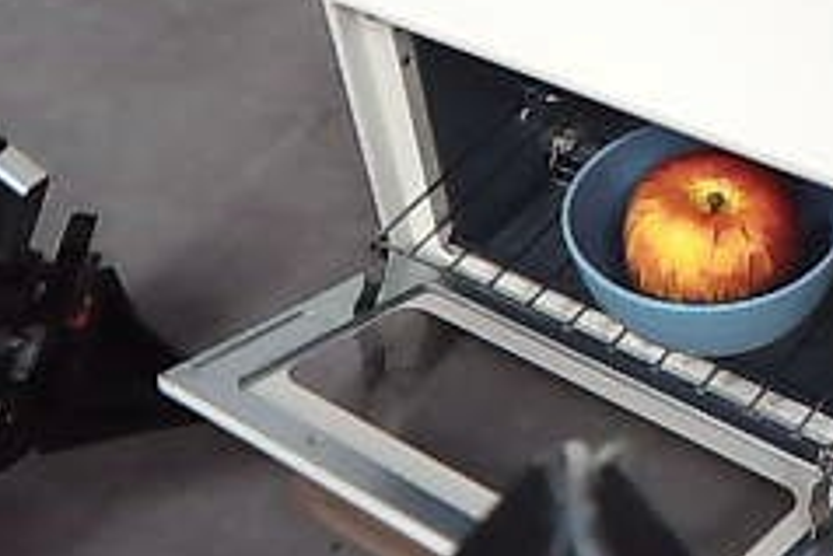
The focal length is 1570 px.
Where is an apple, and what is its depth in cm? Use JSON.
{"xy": [708, 236], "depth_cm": 63.9}
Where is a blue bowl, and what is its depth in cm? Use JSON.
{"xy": [701, 326], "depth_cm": 64.1}
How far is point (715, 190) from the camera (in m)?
0.643
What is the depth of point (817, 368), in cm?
68.6
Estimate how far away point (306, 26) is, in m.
1.036
